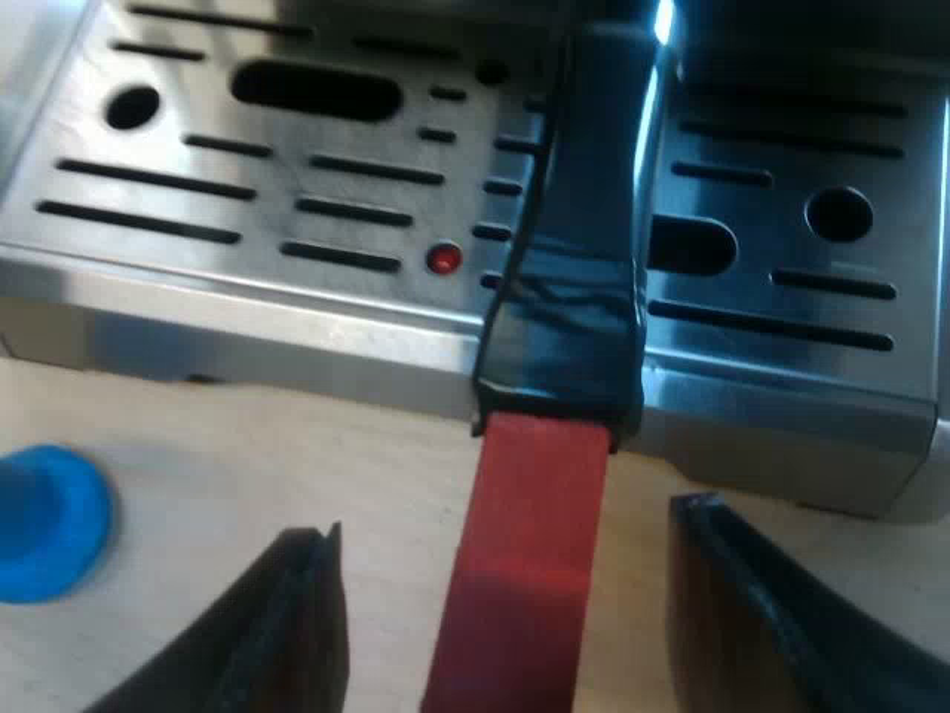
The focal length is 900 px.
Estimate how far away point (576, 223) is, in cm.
14.8
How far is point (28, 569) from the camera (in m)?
0.28
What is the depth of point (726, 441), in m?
0.26
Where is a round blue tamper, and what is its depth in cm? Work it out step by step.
Location: (54, 493)
Edges: (55, 447), (55, 596)
Span in pixels = 596 - 447 = 149 px
Physical span ≈ 4.7 cm
Distance from the camera = focal length × physical span / span in pixels = 900 × 4.7 / 149 = 28.4 cm
